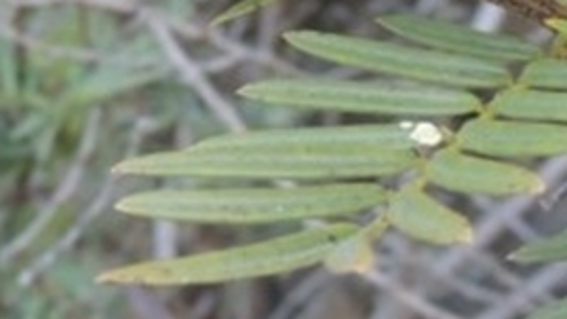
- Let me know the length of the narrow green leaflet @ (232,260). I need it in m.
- 0.030 m, roughly.
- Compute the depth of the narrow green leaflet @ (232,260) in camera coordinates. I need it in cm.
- Looks like 32.1 cm.
